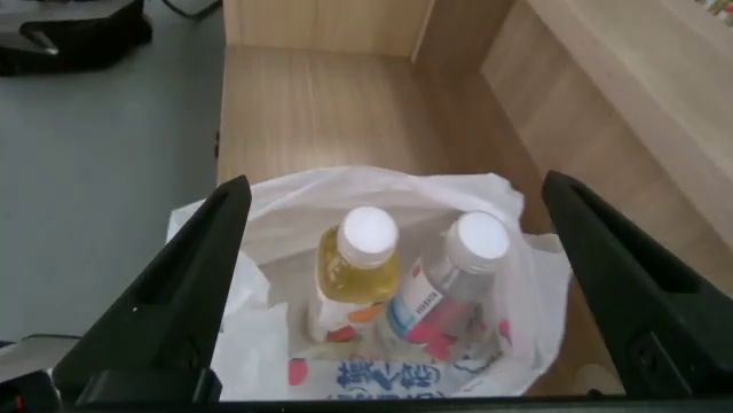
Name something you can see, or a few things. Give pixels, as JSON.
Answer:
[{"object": "yellow-drink bottle", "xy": [355, 270]}, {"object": "clear bottle", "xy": [458, 270]}]

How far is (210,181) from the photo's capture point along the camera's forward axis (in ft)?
3.598
